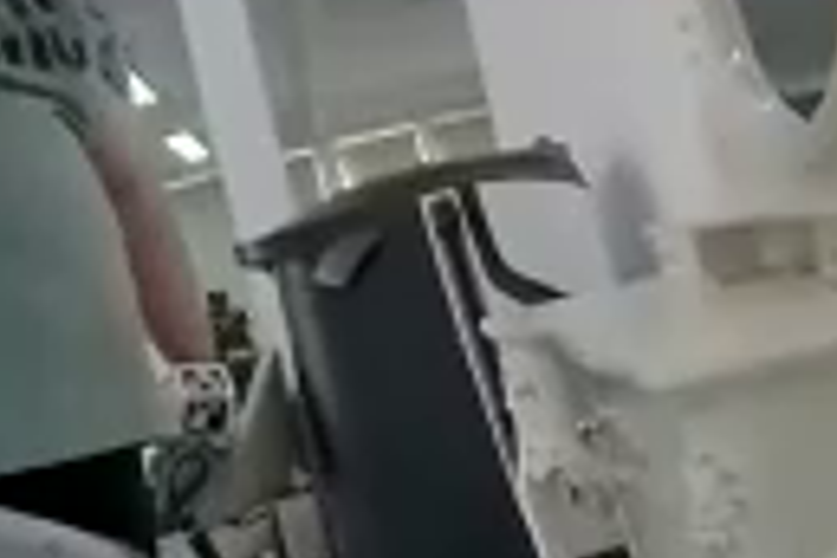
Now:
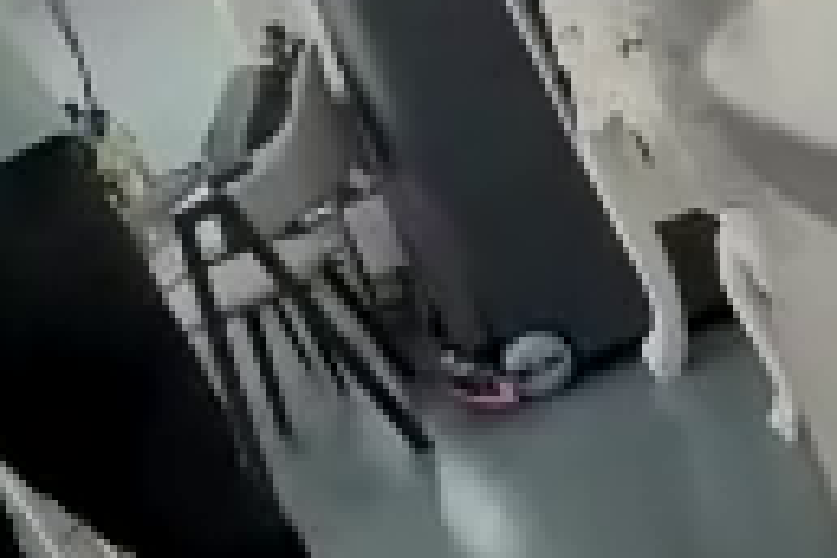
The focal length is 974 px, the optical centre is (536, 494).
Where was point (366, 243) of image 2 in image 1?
[293, 538]
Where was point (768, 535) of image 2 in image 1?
out of view
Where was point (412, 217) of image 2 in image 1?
[343, 524]
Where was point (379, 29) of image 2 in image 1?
[339, 350]
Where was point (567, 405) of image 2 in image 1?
out of view
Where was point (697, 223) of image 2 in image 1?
out of view
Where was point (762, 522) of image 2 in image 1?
out of view
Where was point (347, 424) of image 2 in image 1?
out of view
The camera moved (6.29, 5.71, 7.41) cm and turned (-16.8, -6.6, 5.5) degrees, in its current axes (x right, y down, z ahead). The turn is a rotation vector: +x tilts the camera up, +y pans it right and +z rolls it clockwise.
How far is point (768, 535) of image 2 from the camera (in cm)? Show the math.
Same point in image 1: out of view, so can't triangulate
Estimated depth ≈ 130.6 cm
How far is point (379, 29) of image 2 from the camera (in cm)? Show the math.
Same point in image 1: (339, 350)
Lens distortion: too large to triangulate
Estimated depth ≈ 161.9 cm
